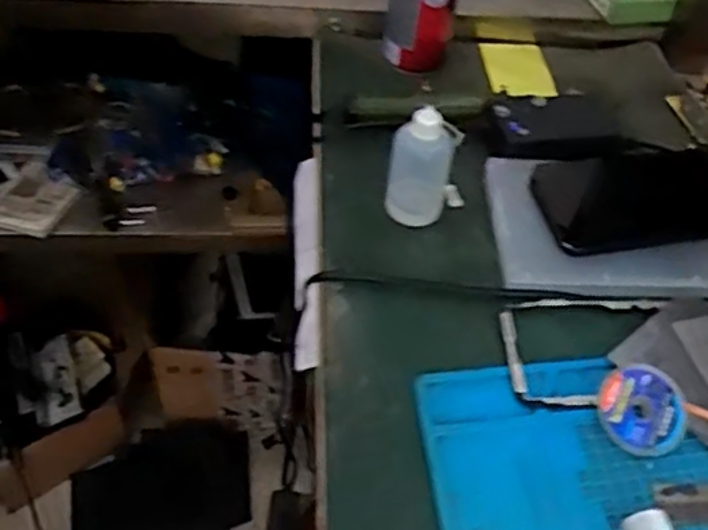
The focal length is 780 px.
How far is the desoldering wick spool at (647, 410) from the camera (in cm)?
41.0
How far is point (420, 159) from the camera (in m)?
0.48
